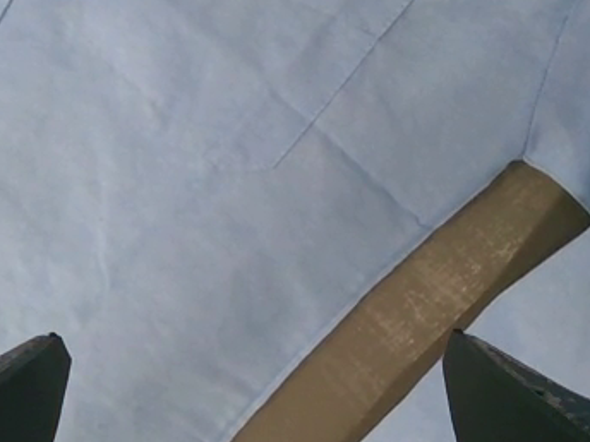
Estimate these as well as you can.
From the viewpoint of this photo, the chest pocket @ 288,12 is 0.276 metres away.
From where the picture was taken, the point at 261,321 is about 0.308 metres away.
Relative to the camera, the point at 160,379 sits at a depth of 0.324 metres.
